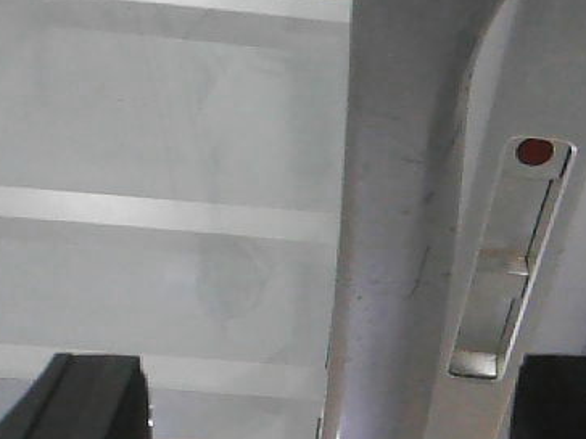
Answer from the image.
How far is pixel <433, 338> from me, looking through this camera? 7.4 inches
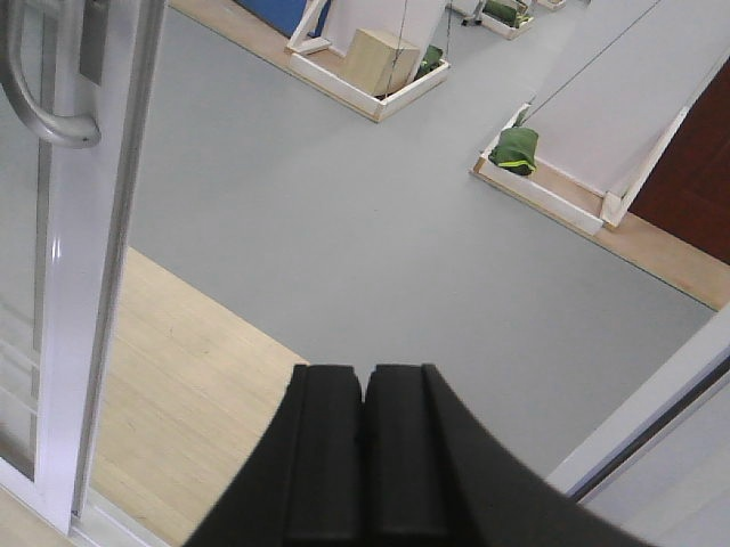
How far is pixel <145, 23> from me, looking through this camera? 17.4 inches
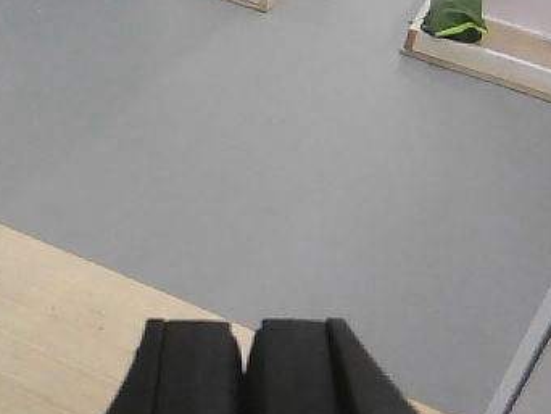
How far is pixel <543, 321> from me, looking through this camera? 25.3 inches
